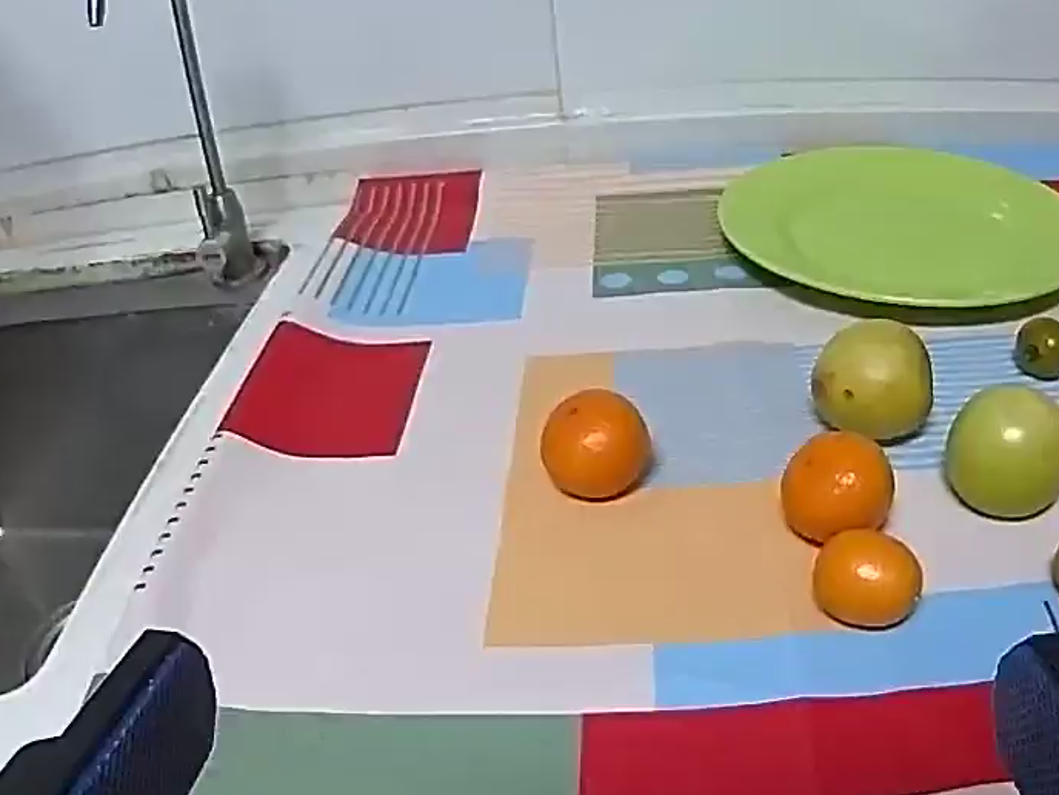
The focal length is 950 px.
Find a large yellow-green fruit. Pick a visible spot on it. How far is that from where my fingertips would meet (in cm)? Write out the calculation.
Where the fingertips would meet: pixel (601, 616), depth ≈ 13.1 cm
Large yellow-green fruit: pixel (875, 370), depth ≈ 35.5 cm
Ahead = object depth - fingertip depth = 35.5 - 13.1 = 22.4 cm
Right of the fingertips ≈ 10.5 cm
Down from the fingertips ≈ -3.5 cm
Total distance = √(ahead² + right² + down²) = √(22.4² + 10.5² + (-3.5)²) = 25.0 cm
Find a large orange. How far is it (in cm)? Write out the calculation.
Pixel: (865, 578)
Opposite edges: (851, 624), (882, 533)
Size in pixels = √((882 - 851)² + (624 - 533)²) = 96 px
Physical size ≈ 3.0 cm
Depth = focal length · physical size / size in pixels = 950 · 3.0 / 96 = 29.7 cm
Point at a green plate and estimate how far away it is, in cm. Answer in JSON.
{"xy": [884, 224], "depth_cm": 54.1}
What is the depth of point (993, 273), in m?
0.477
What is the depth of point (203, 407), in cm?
42.2
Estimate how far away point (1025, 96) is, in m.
0.616
